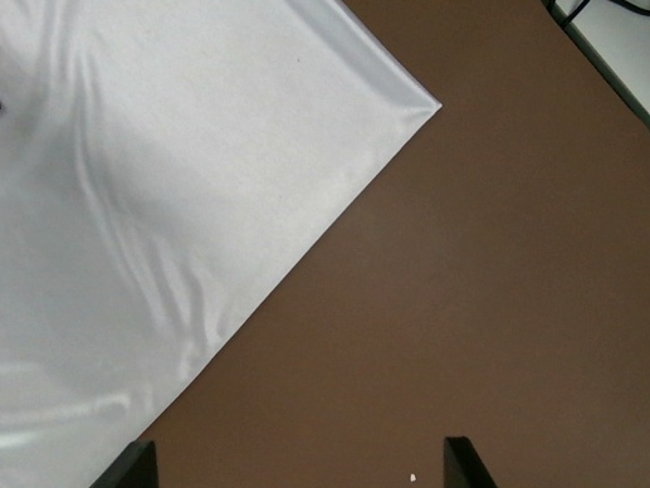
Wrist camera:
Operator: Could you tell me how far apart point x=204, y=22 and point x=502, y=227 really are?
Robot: 0.410 m
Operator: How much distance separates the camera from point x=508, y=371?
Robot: 0.610 m
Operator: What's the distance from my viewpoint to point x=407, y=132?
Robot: 0.563 m
